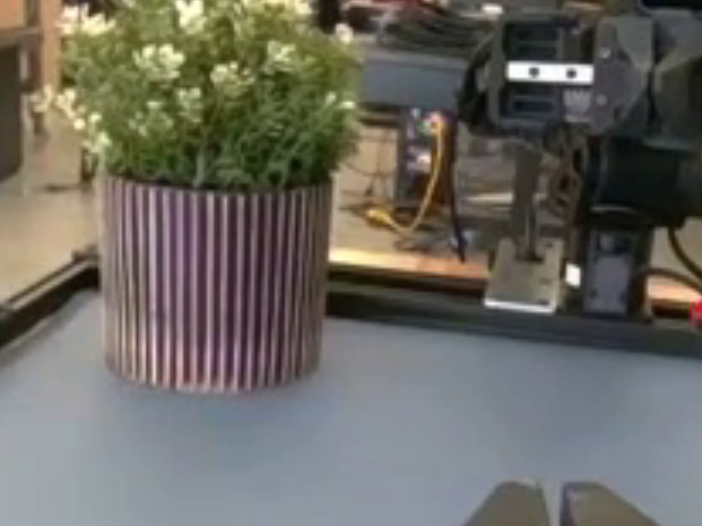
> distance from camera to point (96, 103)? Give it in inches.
23.2 inches
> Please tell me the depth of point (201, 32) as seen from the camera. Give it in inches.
22.9 inches
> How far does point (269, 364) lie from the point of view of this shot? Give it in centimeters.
63.8 centimeters
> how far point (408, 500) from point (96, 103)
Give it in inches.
10.3 inches
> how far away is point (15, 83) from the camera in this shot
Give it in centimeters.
466.3 centimeters
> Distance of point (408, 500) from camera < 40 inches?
yes
